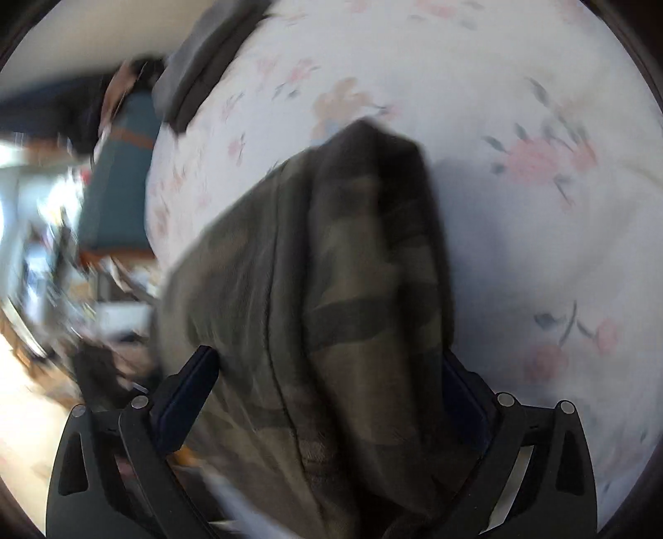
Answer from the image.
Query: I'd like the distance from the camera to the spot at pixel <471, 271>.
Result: about 79 millimeters
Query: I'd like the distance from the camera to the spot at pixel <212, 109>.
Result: about 245 millimeters
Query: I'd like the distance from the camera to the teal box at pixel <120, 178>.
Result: about 484 millimeters
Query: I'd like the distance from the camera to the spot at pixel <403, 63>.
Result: about 84 millimeters
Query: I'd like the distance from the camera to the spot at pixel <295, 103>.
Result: about 134 millimeters
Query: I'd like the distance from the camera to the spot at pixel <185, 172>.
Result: about 295 millimeters
